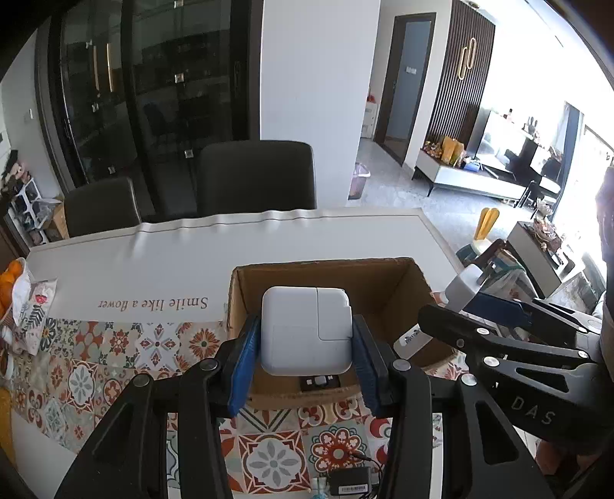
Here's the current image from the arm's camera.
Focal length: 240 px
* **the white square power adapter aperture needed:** 0.042 meters
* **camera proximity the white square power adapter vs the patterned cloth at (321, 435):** The white square power adapter
